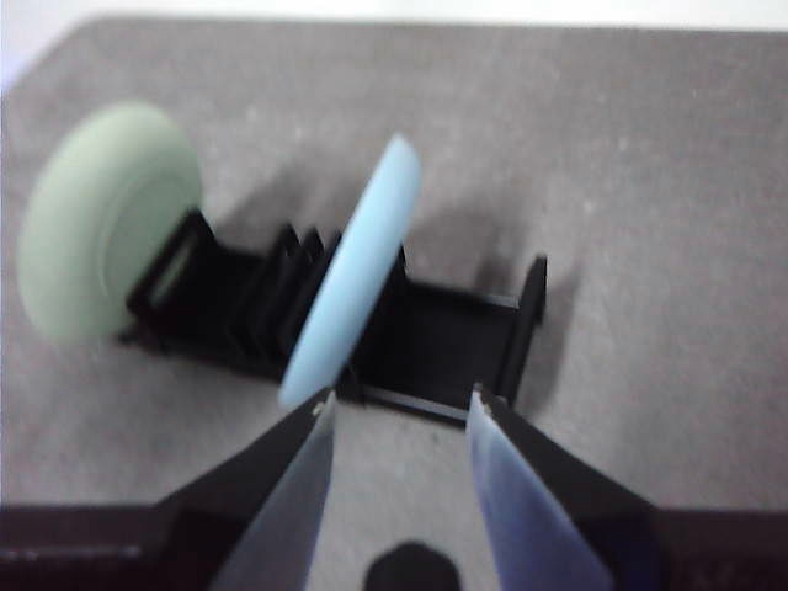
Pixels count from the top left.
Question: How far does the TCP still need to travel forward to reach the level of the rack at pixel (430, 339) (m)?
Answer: ~0.292 m.

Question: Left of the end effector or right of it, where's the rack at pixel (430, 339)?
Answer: Right.

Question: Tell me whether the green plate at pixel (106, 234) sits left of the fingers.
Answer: Yes.

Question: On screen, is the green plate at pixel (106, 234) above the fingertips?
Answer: Yes.

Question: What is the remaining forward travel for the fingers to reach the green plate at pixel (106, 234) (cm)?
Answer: ~26.2 cm.

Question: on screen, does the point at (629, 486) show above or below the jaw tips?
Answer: Below.

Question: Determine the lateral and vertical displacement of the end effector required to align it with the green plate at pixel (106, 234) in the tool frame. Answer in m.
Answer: Left by 0.206 m, down by 0.029 m.

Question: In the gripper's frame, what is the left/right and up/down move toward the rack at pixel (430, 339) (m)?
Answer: Right by 0.022 m, down by 0.125 m.

